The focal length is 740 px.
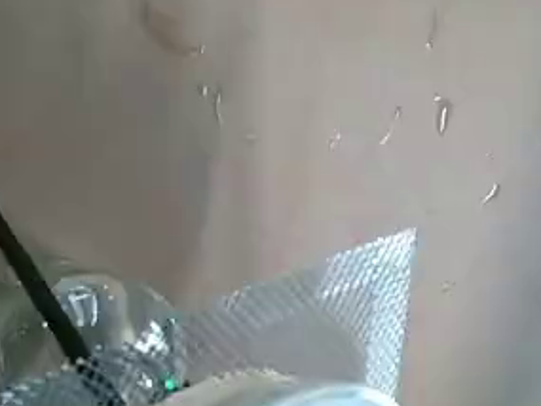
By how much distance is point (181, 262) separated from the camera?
30.3 centimetres

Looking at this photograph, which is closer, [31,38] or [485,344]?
[31,38]

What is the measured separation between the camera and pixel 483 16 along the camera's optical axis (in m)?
0.360

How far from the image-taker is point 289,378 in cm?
15.9

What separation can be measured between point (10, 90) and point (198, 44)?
0.071 metres

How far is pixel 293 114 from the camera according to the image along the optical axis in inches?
12.28

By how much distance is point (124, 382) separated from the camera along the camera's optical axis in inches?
5.53

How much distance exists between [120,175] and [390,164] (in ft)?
0.461

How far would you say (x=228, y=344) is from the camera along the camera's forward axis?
0.153 meters

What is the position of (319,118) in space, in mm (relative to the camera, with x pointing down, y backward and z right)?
(-35, -321, 21)

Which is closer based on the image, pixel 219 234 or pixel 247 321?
pixel 247 321

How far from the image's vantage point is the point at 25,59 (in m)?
0.239

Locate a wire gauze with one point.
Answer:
(340, 300)

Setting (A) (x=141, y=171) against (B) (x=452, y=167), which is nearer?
(A) (x=141, y=171)

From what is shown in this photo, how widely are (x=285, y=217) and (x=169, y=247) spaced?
0.058 m

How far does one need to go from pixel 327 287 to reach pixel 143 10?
0.138m

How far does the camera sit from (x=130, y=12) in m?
0.255

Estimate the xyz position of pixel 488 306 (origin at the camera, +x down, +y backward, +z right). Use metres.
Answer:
(0.064, -0.454, 0.134)
